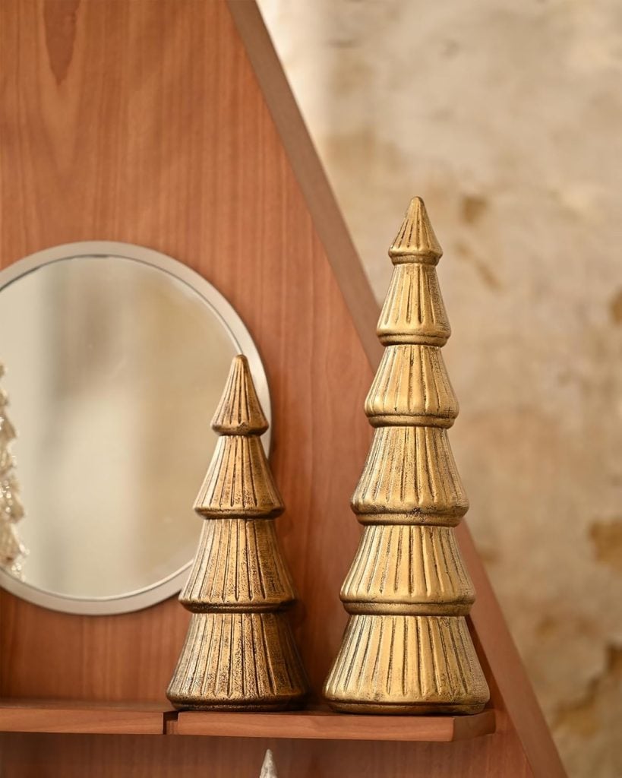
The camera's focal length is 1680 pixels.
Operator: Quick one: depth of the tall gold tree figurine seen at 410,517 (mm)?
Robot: 1013 millimetres
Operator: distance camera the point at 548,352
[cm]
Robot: 126.5 centimetres
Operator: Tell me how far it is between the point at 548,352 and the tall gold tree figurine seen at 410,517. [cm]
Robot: 29.8 centimetres
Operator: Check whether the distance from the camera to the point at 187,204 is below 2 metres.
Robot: Yes
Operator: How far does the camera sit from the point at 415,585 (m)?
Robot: 1.002 metres
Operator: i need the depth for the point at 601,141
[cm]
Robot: 127.2 centimetres
